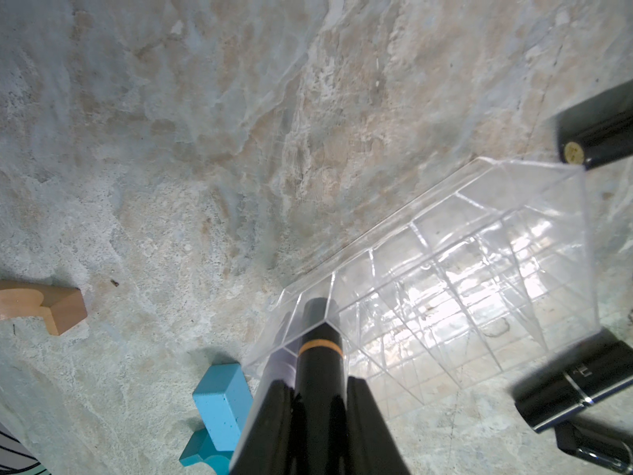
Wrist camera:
What is the distance between the camera and pixel (123, 82)? Answer in centimetres.
~16.1 centimetres
I'd like the distance from the camera to pixel (108, 307). Answer in centimetres.
~21.8 centimetres
From where the camera stands, is pixel (18, 178) or pixel (246, 151) closer?
Pixel (246, 151)
How much distance separates the camera from pixel (622, 384)? Answer in centimetres.
~15.9 centimetres
